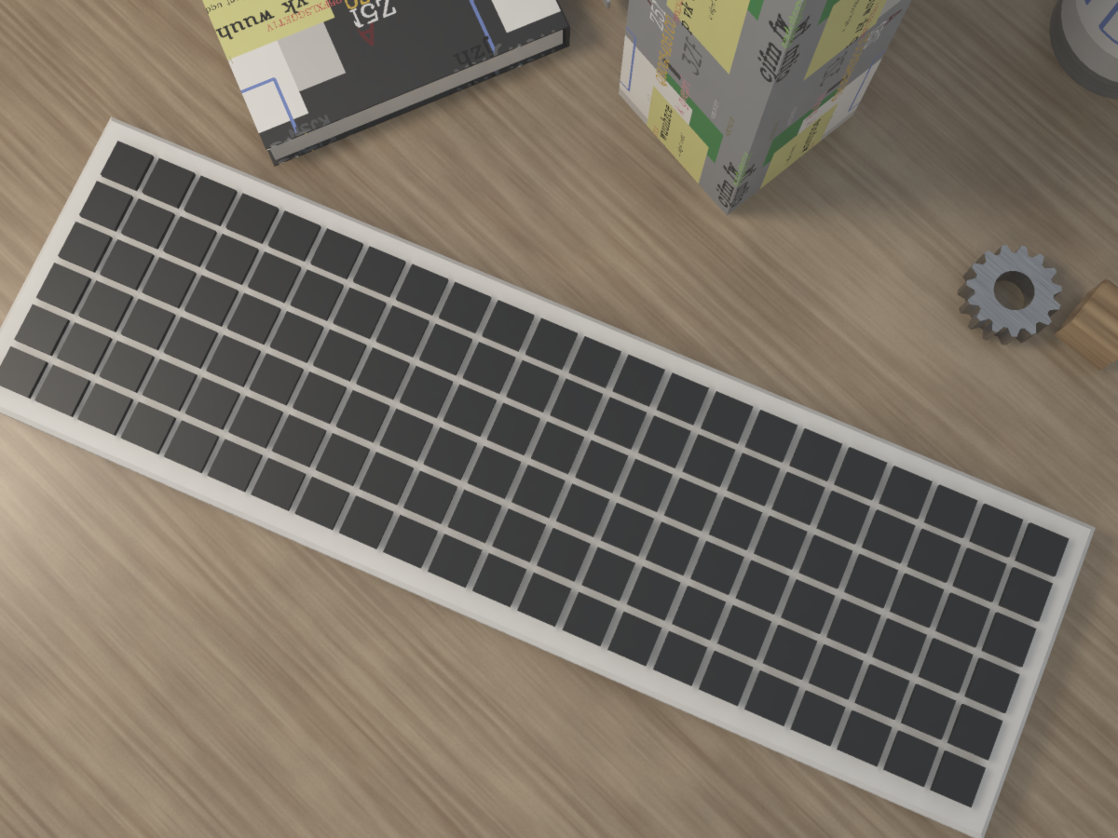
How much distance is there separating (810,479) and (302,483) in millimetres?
201

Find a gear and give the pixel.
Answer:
[1021, 277]

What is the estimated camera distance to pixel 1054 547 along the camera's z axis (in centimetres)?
57.1

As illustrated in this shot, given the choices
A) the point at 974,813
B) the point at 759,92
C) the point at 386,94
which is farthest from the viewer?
the point at 386,94

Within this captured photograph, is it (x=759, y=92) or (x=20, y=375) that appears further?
(x=20, y=375)

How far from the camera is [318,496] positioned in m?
0.57

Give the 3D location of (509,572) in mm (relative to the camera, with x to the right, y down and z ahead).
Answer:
(-19, 60, 568)

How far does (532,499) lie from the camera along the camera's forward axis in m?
0.57

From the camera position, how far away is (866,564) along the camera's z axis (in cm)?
56.9

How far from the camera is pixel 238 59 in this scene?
0.61 metres

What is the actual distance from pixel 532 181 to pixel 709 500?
156 mm

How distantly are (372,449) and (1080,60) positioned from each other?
13.25 inches

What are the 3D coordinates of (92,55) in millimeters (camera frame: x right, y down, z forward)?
(-200, -156, 627)

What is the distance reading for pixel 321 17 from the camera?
610mm

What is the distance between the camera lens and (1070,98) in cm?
62.6

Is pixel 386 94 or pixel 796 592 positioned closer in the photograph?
pixel 796 592

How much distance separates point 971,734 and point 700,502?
0.14 m

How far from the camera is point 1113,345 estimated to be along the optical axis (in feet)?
1.90
